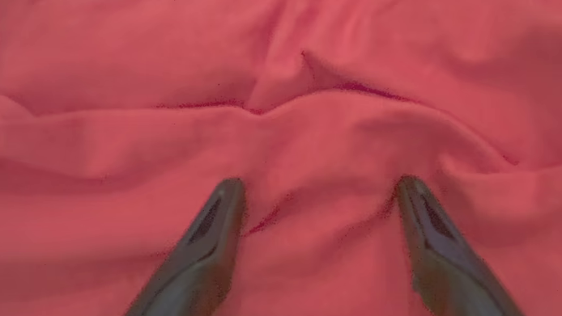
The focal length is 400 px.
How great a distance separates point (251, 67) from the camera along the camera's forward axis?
0.108 metres

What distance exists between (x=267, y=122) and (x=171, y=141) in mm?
25

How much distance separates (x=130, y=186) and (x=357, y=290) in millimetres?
63

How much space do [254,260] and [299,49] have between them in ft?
0.182

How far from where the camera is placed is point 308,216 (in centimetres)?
9.9

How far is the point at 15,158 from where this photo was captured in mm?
102

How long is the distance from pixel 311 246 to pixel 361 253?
0.043ft

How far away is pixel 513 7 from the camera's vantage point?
0.093 meters

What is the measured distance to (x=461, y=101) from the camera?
96 mm

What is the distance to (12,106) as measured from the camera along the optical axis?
10.7 centimetres

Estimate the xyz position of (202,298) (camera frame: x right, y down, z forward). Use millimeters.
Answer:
(-14, 26, 74)

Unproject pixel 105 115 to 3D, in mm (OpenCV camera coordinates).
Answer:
(-45, -11, 107)

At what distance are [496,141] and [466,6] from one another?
3.6cm

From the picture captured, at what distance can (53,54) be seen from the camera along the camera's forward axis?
0.368 feet

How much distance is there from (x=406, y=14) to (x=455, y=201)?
0.050m

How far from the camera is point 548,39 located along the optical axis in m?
0.089

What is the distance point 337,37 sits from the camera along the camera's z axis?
0.337ft

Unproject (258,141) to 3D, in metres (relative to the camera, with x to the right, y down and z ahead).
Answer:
(-0.006, -0.004, 0.104)
